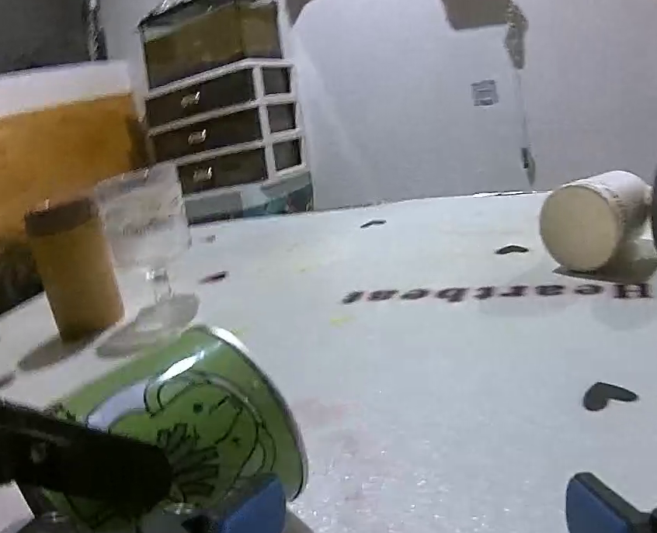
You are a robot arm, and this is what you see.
In camera coordinates, the brown cylinder seen at (72, 265) has a depth of 47 centimeters.
In this image, the depth of point (389, 527) is roughly 18 centimeters.
The estimated depth of point (636, 142) from the camera is 111 centimeters.
Of the pair point (593, 8) and point (645, 248), the one farther out is point (593, 8).
Of point (545, 122) and point (279, 278), the one with the larger depth is point (545, 122).
The distance from the camera to point (181, 6) is 129 centimeters.
The vector from the brown cylinder seen at (72, 265) to point (389, 527) has a length of 39 centimeters.
The segment joining point (279, 278) and point (545, 122) has a length of 91 centimeters.
